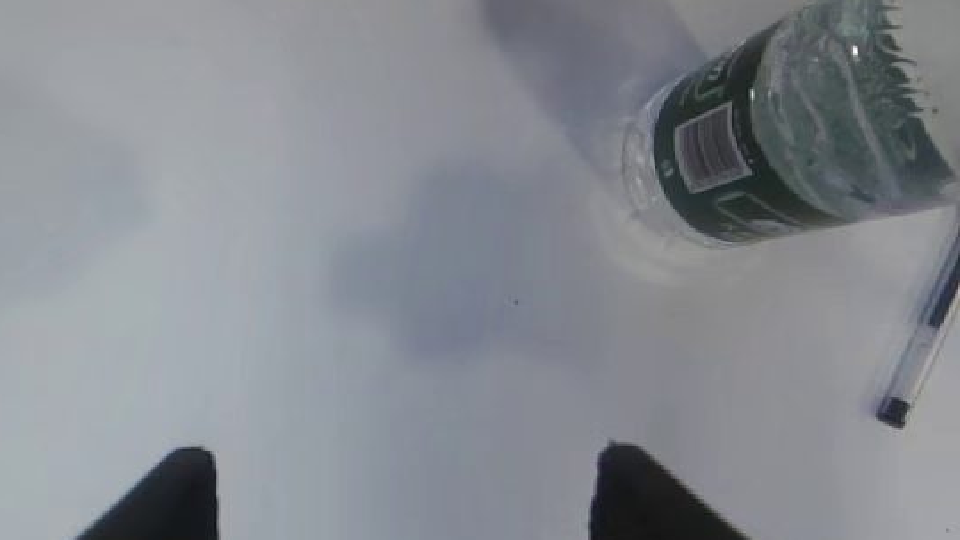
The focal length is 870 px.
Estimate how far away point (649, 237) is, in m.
0.298
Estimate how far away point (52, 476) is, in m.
0.255
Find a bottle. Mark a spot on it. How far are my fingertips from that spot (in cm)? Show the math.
Where the fingertips would meet: pixel (406, 510), depth ≈ 12.0 cm
Bottle: pixel (823, 122), depth ≈ 20.1 cm
Ahead = object depth − fingertip depth = 20.1 − 12.0 = 8.1 cm
Right of the fingertips ≈ 9.6 cm
Down from the fingertips ≈ -6.8 cm
Straight-line distance = √(ahead² + right² + down²) = √(8.1² + 9.6² + (-6.8)²) = 14.3 cm
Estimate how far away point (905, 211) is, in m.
0.209
